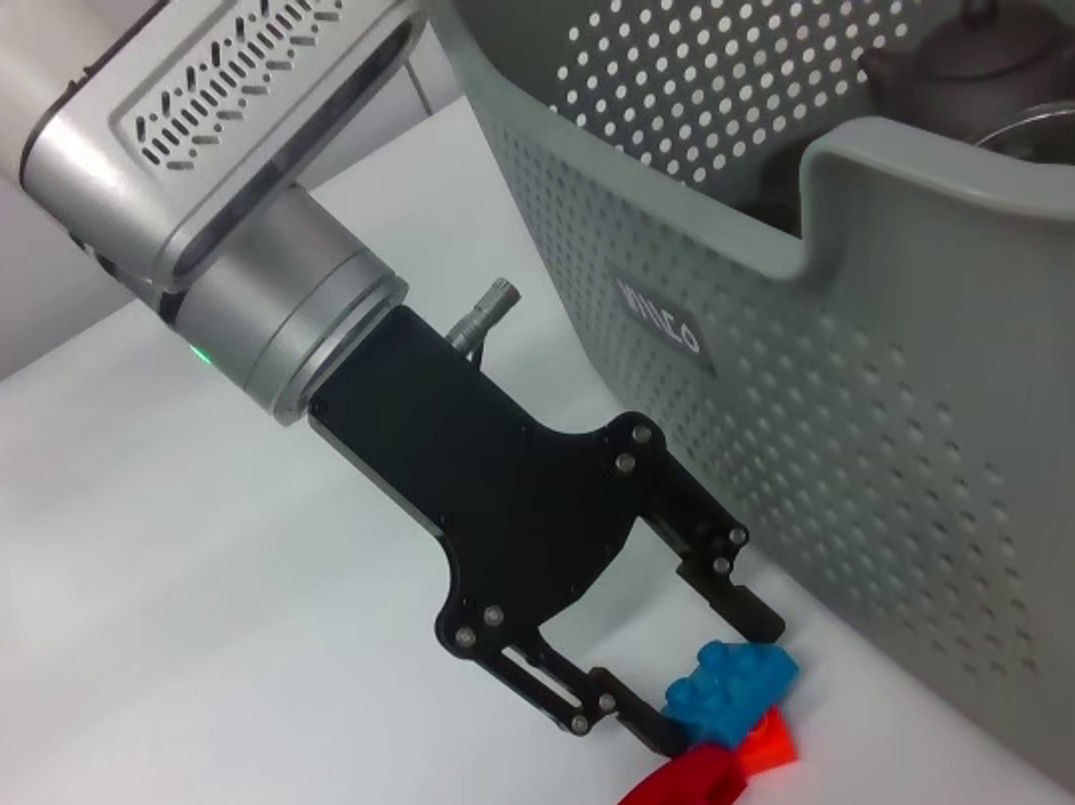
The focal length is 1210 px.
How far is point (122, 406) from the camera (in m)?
0.663
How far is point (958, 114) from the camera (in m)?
0.465
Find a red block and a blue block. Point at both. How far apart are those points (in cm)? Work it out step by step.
Red block: pixel (702, 784), depth ≈ 33.3 cm
Blue block: pixel (742, 680), depth ≈ 34.6 cm
Offset across the image ≈ 3.0 cm
Depth offset = 34.6 − 33.3 = 1.3 cm
Straight-line distance = √(offset across the image² + depth offset²) = √(3.0² + 1.3²) = 3.3 cm
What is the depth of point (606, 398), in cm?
48.8
